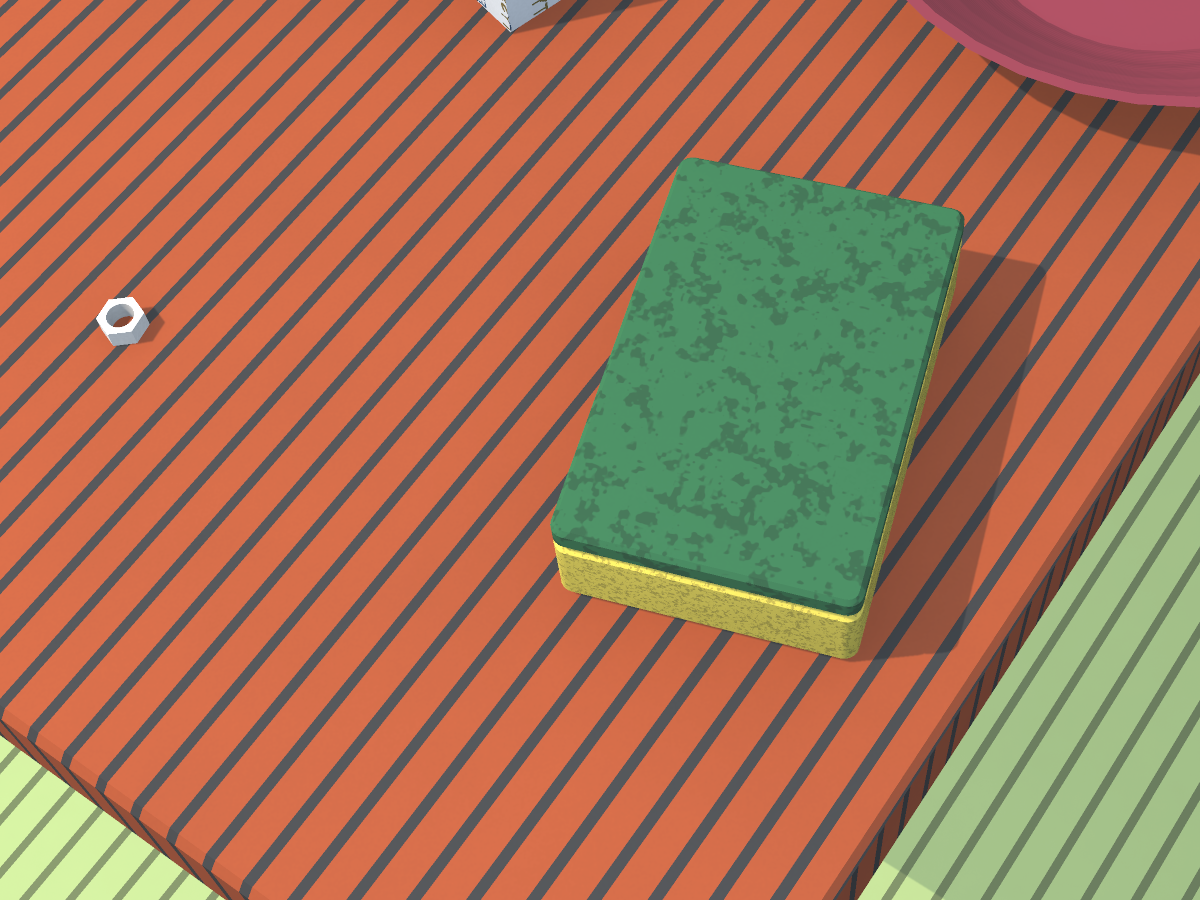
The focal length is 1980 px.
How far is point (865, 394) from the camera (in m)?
0.401
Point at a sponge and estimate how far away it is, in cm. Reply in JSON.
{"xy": [761, 406], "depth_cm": 40.2}
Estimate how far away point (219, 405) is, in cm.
44.4
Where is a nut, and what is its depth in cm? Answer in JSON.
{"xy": [118, 312], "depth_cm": 45.6}
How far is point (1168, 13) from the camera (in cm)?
47.6
